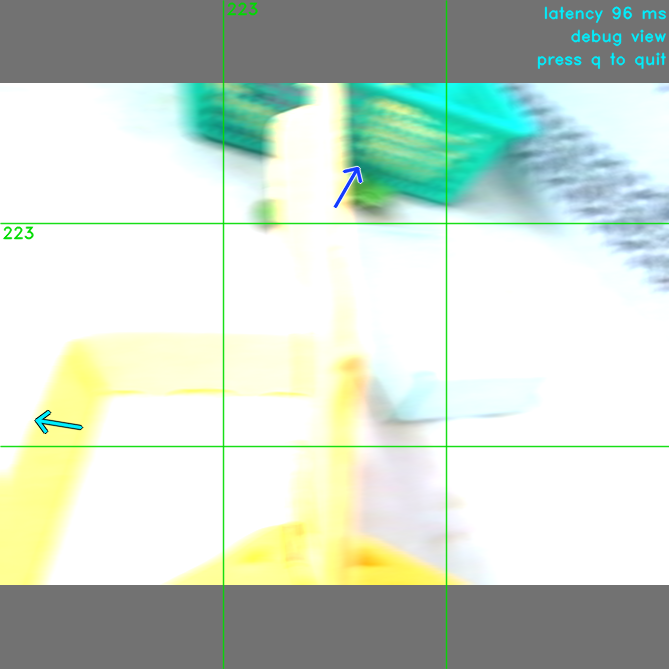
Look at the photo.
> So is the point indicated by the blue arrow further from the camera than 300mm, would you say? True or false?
True
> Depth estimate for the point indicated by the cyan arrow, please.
202mm
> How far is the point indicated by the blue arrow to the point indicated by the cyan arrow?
414mm
